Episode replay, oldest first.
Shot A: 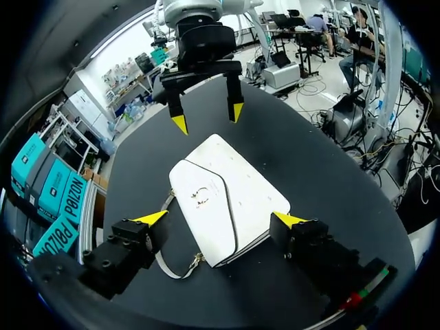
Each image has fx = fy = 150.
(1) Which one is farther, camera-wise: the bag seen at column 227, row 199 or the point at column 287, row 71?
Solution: point at column 287, row 71
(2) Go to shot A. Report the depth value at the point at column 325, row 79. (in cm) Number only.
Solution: 148.3
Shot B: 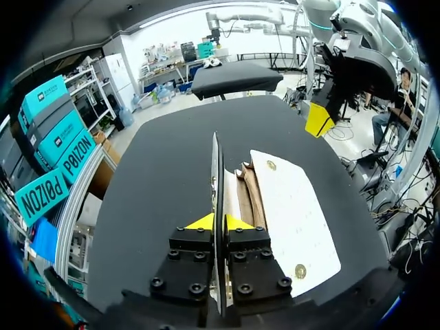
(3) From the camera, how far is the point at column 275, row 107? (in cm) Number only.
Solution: 51.8
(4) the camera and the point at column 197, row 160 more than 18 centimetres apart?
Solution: yes
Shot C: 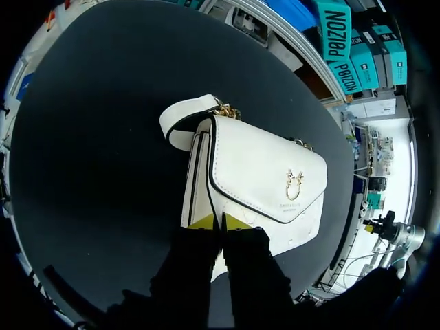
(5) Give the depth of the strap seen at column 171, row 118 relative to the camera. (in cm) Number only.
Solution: 11.9
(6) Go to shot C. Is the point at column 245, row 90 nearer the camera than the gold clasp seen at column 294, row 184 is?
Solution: no
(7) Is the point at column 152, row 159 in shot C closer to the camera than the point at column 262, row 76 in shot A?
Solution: yes
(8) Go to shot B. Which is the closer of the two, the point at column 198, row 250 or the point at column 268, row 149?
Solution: point at column 198, row 250
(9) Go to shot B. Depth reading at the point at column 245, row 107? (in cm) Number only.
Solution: 55.3
